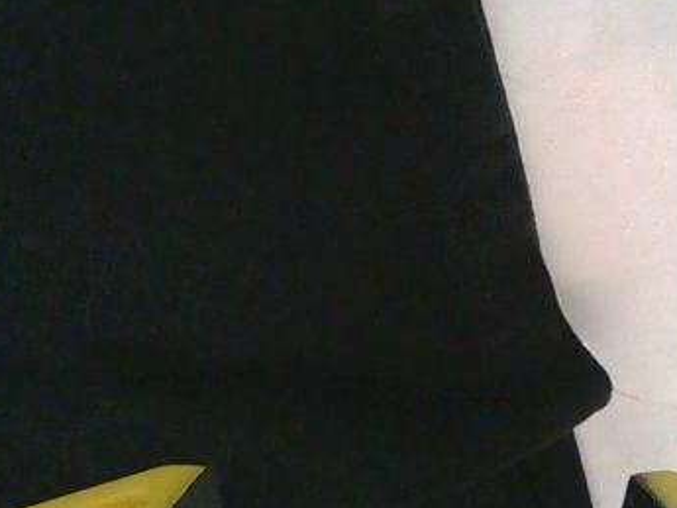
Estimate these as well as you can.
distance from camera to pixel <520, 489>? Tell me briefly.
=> Pixel <520, 489> sits 17.8 centimetres from the camera.
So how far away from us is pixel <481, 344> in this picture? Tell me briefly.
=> Measured from the camera, pixel <481, 344> is 16.8 centimetres away.
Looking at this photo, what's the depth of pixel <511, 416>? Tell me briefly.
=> Measured from the camera, pixel <511, 416> is 17.3 centimetres away.
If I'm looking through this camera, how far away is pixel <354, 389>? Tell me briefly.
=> Pixel <354, 389> sits 16.9 centimetres from the camera.
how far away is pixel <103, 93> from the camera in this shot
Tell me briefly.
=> The distance from the camera to pixel <103, 93> is 14.9 centimetres.
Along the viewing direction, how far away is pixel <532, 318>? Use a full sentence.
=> From the look of it, pixel <532, 318> is 16.8 centimetres from the camera.
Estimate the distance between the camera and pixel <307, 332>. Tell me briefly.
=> Measured from the camera, pixel <307, 332> is 16.5 centimetres away.
